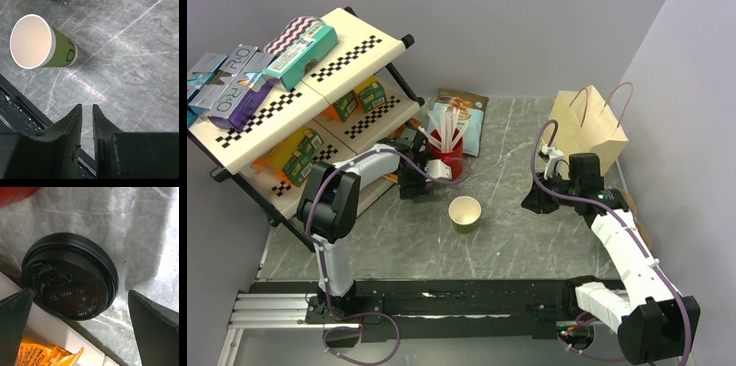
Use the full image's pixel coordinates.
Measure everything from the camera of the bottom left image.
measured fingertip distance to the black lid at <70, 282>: 2.0cm.
